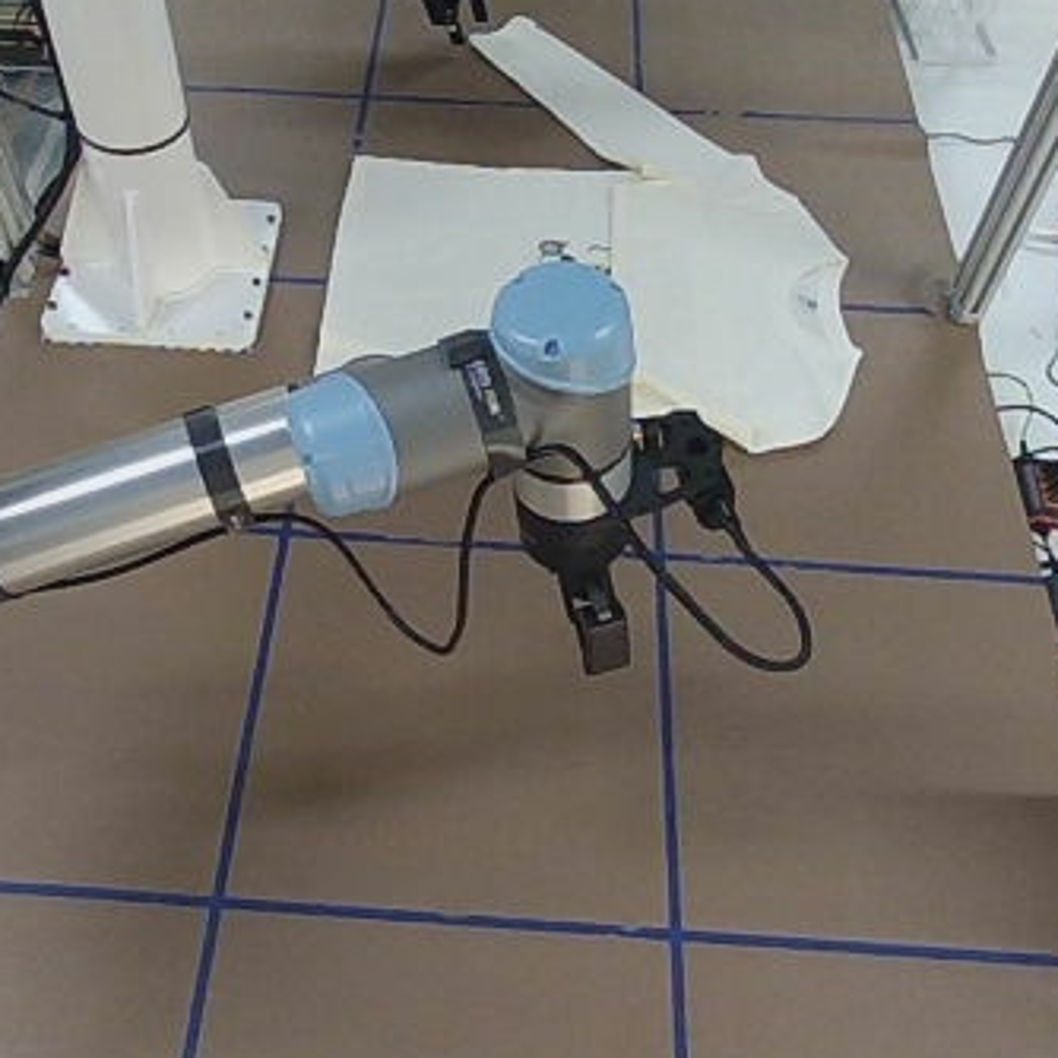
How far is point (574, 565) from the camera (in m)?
0.755
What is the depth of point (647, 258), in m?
1.501
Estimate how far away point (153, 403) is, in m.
1.362
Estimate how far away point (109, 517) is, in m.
0.730
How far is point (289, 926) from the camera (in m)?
1.009
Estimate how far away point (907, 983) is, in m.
0.981
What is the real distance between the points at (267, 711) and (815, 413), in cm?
70.9
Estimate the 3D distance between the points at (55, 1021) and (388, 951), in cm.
27.8
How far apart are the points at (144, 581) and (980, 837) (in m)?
0.845
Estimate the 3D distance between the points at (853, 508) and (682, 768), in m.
0.383
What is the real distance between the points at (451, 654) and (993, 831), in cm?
52.3
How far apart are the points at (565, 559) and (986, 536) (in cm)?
70.8
